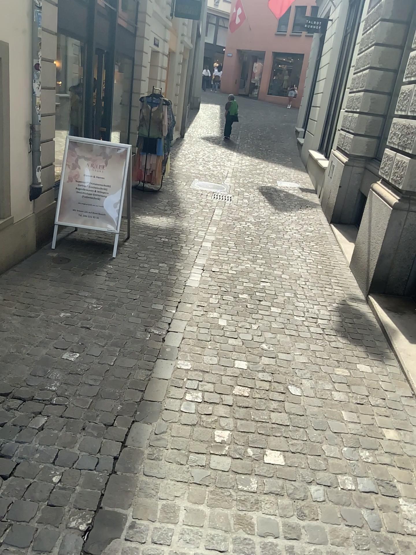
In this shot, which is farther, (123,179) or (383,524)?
(123,179)

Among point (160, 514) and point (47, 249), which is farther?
point (47, 249)

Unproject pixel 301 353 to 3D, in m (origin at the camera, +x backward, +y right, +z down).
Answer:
(-3.28, 0.67, 0.58)

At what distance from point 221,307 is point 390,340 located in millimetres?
1369

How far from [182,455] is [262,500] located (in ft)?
1.40

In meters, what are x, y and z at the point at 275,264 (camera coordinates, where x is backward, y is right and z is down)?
(-4.97, 0.73, -0.07)

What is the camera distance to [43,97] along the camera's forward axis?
162 inches

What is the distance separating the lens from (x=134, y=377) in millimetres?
2742

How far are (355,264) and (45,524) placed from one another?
3778 millimetres

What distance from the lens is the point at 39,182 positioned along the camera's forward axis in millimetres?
4301

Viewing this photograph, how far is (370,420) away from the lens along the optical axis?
2613 mm

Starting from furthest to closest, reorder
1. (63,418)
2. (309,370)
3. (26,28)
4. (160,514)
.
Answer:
(26,28) > (309,370) > (63,418) > (160,514)

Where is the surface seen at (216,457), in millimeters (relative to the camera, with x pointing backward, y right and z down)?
(-2207, 45, 892)

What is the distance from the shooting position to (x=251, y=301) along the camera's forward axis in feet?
13.4

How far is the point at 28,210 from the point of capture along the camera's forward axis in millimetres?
4137

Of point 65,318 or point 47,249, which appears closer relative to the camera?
point 65,318

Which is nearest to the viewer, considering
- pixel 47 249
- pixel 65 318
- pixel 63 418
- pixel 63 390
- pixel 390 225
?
pixel 63 418

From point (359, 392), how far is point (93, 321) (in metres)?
1.87

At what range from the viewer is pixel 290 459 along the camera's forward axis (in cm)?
225

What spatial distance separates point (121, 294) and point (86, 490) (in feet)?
6.70

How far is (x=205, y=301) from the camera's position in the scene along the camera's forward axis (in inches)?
156

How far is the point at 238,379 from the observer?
2877 mm

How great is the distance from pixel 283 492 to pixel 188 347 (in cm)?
132
